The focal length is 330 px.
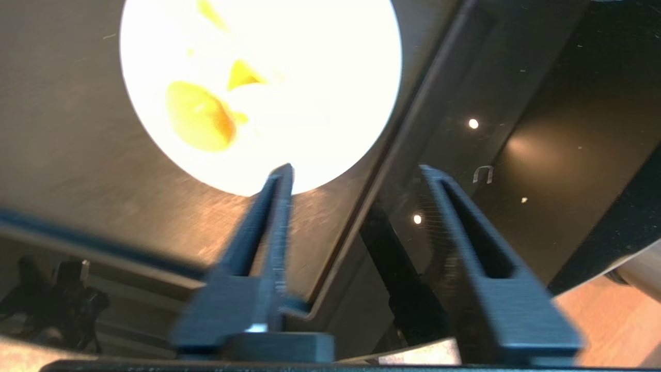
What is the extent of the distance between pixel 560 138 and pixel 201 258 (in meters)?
0.26

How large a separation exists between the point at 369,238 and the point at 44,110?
20.8cm

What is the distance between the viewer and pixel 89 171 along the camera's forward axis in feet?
0.65

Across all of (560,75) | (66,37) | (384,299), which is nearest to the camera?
(66,37)

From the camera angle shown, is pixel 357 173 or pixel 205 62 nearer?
pixel 205 62

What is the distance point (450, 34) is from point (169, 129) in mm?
164

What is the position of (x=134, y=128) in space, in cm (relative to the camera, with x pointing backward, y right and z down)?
(-19.4, -11.6, -3.3)

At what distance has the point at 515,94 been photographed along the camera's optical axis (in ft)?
0.68

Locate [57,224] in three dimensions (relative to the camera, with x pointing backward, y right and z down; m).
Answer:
(-0.208, -0.174, 0.024)

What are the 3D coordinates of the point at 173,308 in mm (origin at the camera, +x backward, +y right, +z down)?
(-238, -114, 88)

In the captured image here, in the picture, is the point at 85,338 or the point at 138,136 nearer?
the point at 138,136

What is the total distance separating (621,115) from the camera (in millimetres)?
217

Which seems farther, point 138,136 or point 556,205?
point 556,205

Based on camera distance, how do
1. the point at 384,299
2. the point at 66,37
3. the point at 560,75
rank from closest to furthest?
the point at 66,37, the point at 560,75, the point at 384,299

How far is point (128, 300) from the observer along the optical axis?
23.3 cm

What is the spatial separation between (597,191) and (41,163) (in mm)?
365

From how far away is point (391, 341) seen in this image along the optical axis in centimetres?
26.5

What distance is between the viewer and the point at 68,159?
0.20 metres

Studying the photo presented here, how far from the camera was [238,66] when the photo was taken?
176 millimetres

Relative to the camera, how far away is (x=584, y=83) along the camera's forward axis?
209mm

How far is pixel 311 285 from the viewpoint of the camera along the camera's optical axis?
0.24 meters

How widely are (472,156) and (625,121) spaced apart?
0.343 feet

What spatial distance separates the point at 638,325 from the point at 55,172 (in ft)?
4.23
